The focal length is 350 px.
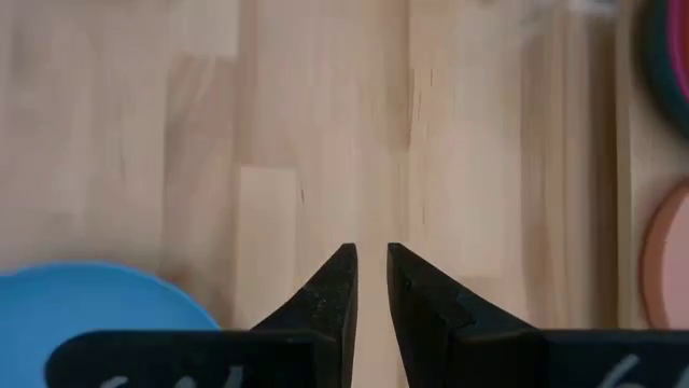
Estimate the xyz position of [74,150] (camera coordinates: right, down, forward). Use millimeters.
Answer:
(-174, -30, 224)

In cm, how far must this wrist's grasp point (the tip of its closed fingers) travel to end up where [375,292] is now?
17.3

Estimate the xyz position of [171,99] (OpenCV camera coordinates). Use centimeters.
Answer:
(-11.9, -6.7, 24.1)

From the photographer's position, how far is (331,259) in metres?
0.092

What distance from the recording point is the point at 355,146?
27.4cm

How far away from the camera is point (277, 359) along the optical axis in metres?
0.034

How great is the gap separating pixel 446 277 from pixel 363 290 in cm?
19.8

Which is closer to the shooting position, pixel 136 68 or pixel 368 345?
pixel 136 68

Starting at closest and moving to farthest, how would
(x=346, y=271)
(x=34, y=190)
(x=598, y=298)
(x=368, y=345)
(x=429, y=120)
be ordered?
(x=346, y=271) < (x=34, y=190) < (x=368, y=345) < (x=429, y=120) < (x=598, y=298)

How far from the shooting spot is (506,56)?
12.37 inches

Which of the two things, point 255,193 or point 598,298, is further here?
point 598,298

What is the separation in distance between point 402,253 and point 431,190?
0.201 meters

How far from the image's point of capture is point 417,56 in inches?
11.46

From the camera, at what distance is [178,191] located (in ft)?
0.786

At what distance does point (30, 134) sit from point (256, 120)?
140 millimetres

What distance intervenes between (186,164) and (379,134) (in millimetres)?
145

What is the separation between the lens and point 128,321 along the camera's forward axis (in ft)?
0.735

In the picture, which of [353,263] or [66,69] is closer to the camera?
[353,263]

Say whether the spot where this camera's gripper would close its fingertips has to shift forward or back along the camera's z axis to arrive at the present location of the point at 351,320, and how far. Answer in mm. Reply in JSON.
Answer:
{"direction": "back", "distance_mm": 32}

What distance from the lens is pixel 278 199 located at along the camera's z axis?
0.842 ft

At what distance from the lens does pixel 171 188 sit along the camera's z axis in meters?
0.239

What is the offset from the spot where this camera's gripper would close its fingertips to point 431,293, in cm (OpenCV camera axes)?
(0.8, 0.1, -3.7)

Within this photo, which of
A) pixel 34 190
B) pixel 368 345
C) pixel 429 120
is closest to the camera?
pixel 34 190

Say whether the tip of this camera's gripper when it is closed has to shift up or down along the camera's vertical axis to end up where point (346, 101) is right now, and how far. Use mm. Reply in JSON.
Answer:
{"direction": "up", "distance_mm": 93}

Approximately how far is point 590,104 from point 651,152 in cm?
7.1

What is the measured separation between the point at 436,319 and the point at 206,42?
0.835 ft

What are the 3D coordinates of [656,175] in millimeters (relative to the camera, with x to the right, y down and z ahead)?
(266, -18, 294)
